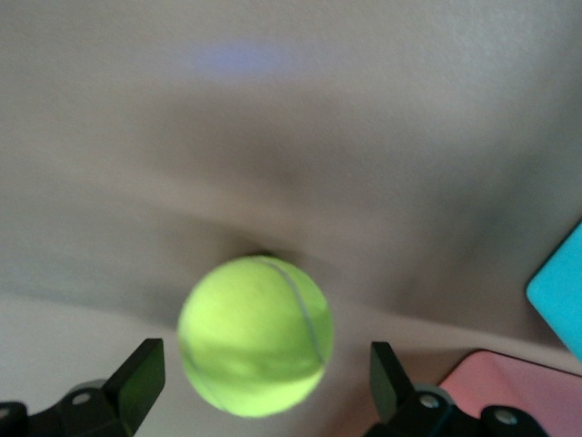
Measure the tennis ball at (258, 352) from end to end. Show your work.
Actual span: about 6.1 cm
Edges: (240, 259), (271, 413)
Span in the image = sqrt((271 - 240)^2 + (413 - 259)^2) = 157 px
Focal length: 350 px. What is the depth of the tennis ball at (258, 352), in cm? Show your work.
Depth = focal length * actual span / span in the image = 350 * 6.1 / 157 = 13.6 cm
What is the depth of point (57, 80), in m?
0.115
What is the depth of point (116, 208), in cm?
14.1
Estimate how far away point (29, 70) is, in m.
0.113
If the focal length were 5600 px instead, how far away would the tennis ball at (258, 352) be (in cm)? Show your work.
Depth = focal length * actual span / span in the image = 5600 * 6.1 / 157 = 217.6 cm
